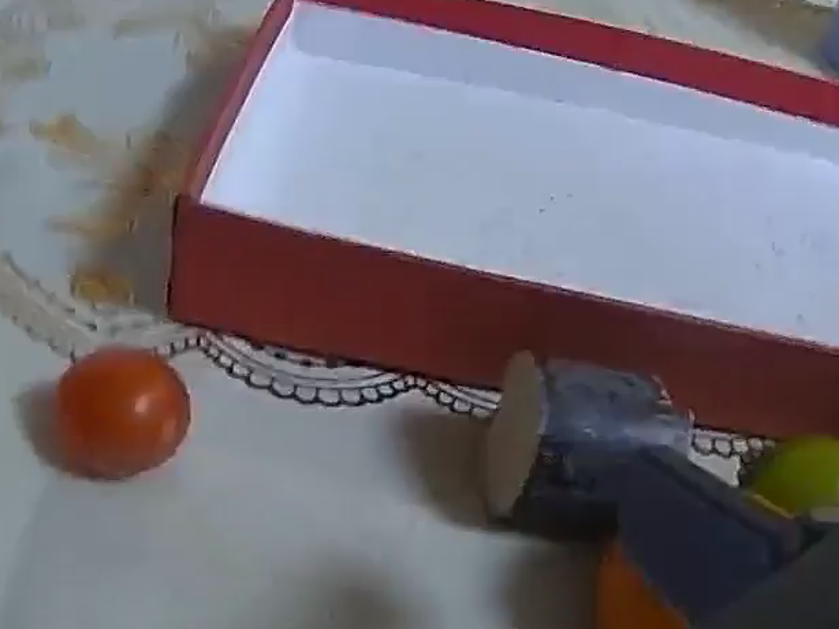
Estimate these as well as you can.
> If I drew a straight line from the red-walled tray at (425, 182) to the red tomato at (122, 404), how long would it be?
About 0.158 m.
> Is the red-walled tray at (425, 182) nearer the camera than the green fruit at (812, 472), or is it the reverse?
The green fruit.
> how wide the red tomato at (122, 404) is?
About 0.026 m.
